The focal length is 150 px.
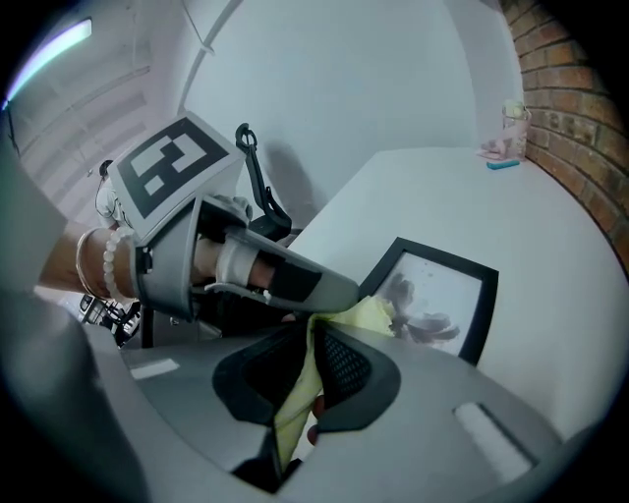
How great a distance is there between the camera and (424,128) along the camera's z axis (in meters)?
0.453

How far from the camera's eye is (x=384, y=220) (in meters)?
0.207

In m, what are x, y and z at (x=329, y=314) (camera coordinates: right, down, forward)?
(0.013, 0.053, 0.111)

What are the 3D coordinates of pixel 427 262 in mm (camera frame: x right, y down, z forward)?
(113, 15, 125)

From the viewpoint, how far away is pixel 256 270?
94 mm

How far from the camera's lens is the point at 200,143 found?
0.070 metres

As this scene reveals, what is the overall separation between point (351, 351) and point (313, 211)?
1.317m

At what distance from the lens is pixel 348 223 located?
0.775ft

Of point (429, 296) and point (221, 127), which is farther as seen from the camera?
point (221, 127)

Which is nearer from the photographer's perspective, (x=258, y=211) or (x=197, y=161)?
(x=197, y=161)

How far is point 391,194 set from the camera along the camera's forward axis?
256 millimetres

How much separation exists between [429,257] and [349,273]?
8.7cm

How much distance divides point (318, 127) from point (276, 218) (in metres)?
0.662

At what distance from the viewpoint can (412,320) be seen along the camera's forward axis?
0.097 m

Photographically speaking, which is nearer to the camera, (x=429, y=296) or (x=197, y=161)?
(x=197, y=161)

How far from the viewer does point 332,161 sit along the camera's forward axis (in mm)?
876

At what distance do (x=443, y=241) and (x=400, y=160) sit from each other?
379mm

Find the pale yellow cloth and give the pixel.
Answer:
(372, 317)
